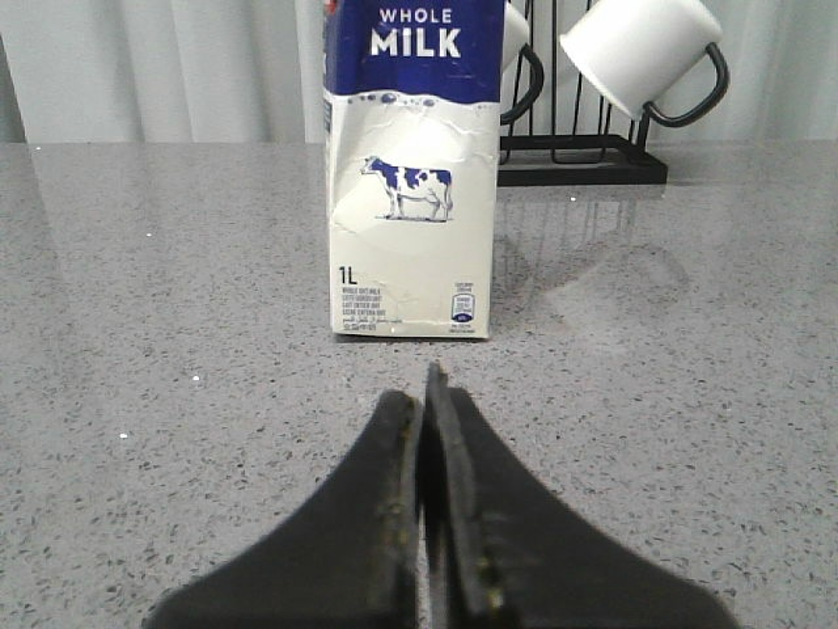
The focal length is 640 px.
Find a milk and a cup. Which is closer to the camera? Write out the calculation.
Milk: at (411, 66), depth ≈ 25.0 cm
Cup: at (633, 46), depth ≈ 47.0 cm
Comparison: 25.0 < 47.0
Closer to the camera: milk
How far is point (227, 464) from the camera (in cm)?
22.7
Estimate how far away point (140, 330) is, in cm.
31.5
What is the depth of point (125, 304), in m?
0.342
